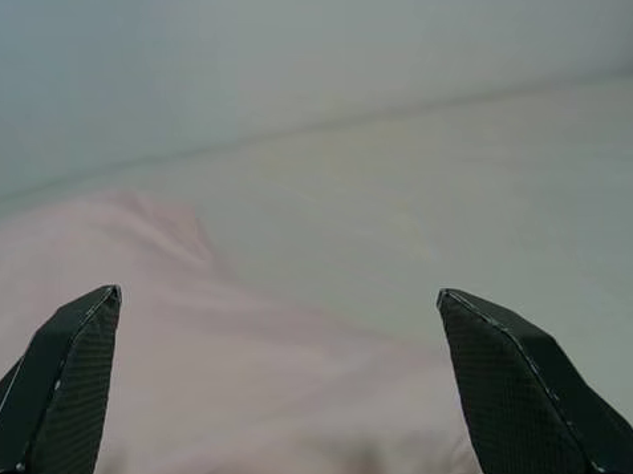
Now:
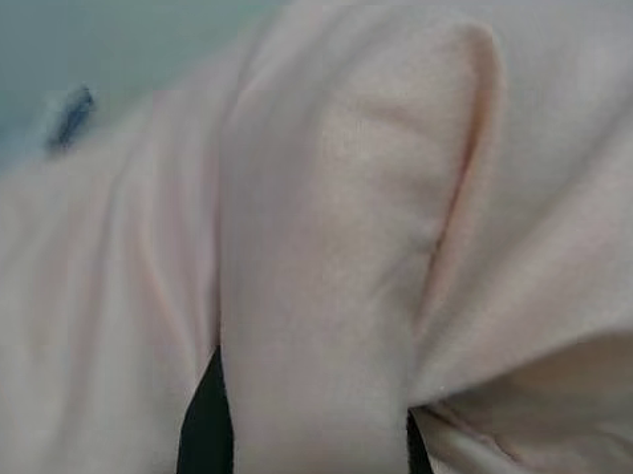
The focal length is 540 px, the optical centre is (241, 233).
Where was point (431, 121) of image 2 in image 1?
out of view
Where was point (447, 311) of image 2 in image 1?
out of view
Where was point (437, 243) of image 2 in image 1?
out of view
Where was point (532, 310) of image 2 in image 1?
out of view
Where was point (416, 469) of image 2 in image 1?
out of view
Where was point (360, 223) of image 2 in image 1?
out of view
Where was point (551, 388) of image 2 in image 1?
out of view
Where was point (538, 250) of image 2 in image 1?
out of view
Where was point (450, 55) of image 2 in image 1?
out of view
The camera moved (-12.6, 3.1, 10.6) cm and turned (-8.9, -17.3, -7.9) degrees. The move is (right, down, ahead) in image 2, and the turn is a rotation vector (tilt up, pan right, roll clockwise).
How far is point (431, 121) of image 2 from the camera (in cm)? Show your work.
Match in image 1: out of view, so can't triangulate
Estimated depth ≈ 6.5 cm
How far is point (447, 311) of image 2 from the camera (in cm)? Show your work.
Match in image 1: out of view, so can't triangulate
Estimated depth ≈ 7.0 cm
